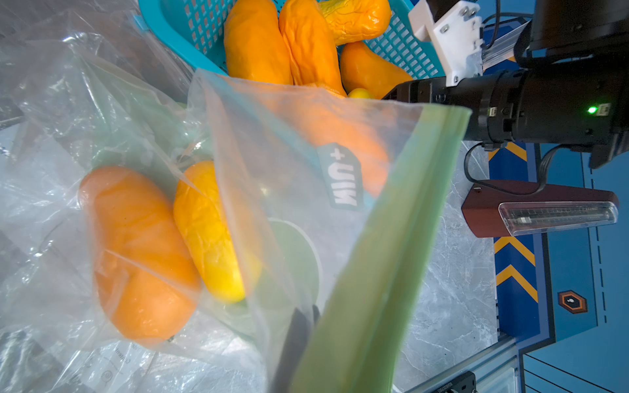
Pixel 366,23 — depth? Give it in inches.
around 10.9 inches
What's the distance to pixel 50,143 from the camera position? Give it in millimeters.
around 198 millimeters
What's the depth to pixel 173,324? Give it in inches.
around 6.9 inches
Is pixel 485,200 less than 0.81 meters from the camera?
yes
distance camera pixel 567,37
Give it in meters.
around 0.141 meters
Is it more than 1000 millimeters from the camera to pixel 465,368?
no
